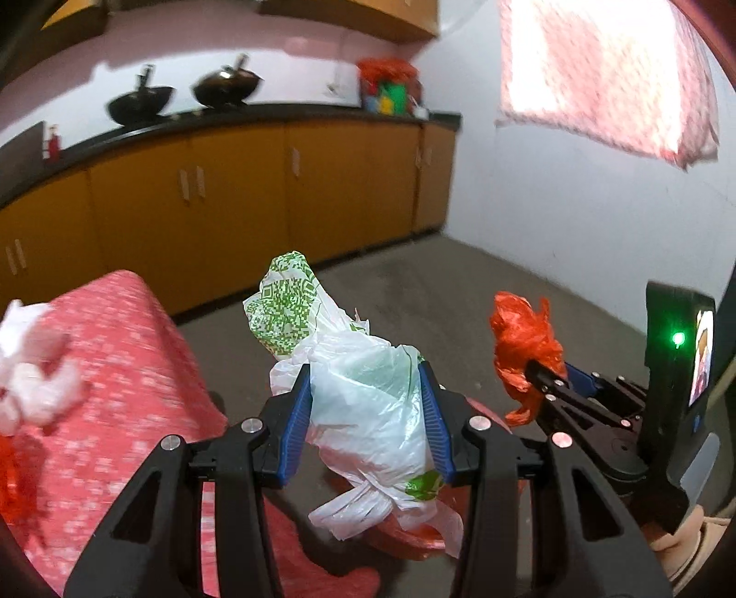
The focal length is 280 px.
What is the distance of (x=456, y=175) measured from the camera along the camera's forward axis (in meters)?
1.70

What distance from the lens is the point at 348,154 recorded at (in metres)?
1.15

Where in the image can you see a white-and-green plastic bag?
[364, 391]

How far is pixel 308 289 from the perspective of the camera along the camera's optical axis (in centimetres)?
15.6

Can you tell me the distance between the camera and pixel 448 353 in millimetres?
948

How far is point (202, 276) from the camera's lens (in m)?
0.96

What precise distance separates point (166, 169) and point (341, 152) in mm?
732

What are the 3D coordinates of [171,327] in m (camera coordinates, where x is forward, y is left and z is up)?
(0.453, 0.380, -0.055)

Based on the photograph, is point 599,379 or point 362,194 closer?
point 599,379

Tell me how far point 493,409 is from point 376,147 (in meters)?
1.21

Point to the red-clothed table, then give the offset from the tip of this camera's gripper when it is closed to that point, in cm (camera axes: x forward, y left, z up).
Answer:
[129, 350], offset (6.9, 23.1, -1.4)

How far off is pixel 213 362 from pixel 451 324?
2.944 ft

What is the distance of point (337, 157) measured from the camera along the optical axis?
1.12 meters

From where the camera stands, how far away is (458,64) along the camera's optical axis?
51.14 inches

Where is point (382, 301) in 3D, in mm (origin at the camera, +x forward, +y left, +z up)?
(1202, -61, -6)

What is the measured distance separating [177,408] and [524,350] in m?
0.28

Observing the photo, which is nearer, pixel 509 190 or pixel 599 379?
pixel 599 379

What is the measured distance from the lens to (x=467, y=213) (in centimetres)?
174.3

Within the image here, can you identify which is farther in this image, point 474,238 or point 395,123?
point 474,238
